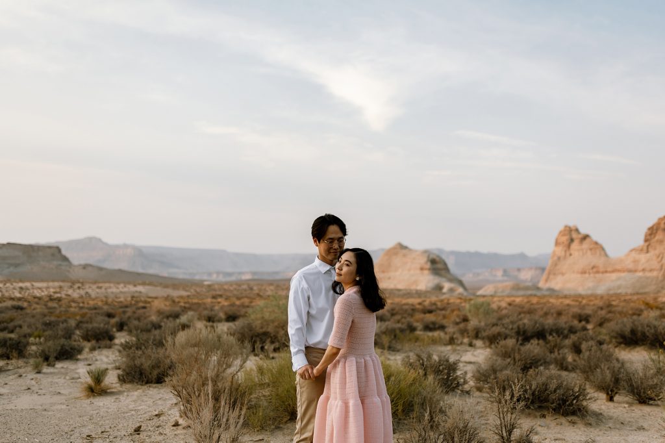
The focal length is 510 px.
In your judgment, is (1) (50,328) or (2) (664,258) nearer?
(1) (50,328)

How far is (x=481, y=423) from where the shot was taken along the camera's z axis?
6266 mm

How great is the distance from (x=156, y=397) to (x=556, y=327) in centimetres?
1003

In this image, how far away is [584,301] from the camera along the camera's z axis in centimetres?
3922

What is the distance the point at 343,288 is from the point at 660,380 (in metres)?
6.46

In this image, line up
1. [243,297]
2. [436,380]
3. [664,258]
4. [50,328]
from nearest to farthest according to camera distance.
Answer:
[436,380] → [50,328] → [243,297] → [664,258]

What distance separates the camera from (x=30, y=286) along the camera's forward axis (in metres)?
56.3

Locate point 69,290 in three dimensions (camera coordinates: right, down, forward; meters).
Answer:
(-27.60, 7.25, 53.88)

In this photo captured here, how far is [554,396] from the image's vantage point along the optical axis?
6711mm

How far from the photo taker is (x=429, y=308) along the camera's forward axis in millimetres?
25141

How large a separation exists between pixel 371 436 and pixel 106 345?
11.6 meters

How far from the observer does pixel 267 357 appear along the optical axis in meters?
9.55

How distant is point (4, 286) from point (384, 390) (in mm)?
61946

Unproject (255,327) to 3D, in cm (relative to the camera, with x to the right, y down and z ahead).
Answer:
(-182, 251, 1213)

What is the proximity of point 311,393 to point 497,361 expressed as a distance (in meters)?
5.48

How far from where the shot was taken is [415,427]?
501 centimetres

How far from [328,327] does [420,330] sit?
541 inches

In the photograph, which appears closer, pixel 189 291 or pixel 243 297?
pixel 243 297

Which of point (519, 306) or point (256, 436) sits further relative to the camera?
point (519, 306)

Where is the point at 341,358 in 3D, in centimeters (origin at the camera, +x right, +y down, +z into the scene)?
(6, 87, 327)

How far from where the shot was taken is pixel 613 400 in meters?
7.56

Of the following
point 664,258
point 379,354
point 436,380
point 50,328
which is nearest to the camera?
point 436,380

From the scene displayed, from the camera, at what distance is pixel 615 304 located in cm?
2777
